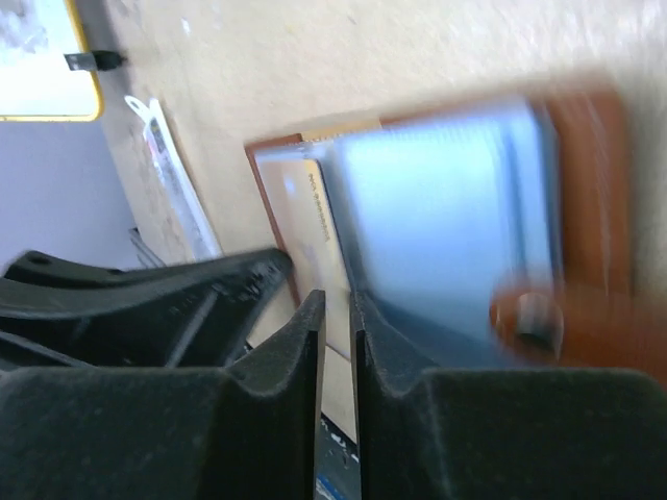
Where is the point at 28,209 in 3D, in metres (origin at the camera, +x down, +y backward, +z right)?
(-0.063, -0.560, -0.432)

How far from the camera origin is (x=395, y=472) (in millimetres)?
56

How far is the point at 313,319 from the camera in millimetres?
112

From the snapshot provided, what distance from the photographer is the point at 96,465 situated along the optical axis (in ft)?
0.10

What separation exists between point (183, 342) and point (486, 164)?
0.500 feet

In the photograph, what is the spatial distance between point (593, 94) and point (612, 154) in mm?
12

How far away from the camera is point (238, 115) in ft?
0.67

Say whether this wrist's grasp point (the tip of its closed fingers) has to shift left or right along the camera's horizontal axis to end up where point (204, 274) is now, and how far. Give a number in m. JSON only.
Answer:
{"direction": "left", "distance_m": 0.059}

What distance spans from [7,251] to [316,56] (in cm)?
62.0

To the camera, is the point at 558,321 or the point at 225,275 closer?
the point at 558,321

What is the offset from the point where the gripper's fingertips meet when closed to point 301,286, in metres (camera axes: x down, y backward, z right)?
(-0.001, -0.048, -0.017)

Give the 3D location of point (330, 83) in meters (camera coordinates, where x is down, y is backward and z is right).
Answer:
(-0.058, -0.138, -0.003)

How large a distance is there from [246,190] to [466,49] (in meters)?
0.16

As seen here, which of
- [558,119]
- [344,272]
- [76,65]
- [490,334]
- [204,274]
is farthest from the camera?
[76,65]

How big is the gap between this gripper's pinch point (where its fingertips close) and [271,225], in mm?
72

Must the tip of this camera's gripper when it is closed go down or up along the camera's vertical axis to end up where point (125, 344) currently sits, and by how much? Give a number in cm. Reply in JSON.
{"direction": "down", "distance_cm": 2.3}

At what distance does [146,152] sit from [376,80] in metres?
0.34

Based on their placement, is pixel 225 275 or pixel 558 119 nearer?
pixel 558 119

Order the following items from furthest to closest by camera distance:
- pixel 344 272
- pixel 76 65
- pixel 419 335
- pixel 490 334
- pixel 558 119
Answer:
pixel 76 65 > pixel 344 272 > pixel 419 335 > pixel 490 334 > pixel 558 119

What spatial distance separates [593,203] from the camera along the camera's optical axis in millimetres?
82

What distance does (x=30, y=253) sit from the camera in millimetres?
187

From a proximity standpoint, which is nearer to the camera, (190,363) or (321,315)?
(321,315)

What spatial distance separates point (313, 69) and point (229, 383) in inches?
5.12

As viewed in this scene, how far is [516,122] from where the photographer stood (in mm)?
84

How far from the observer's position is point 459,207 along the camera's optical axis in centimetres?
10.2

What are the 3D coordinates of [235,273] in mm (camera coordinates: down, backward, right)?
(8, -186, -48)

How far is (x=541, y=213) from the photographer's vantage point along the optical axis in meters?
0.09
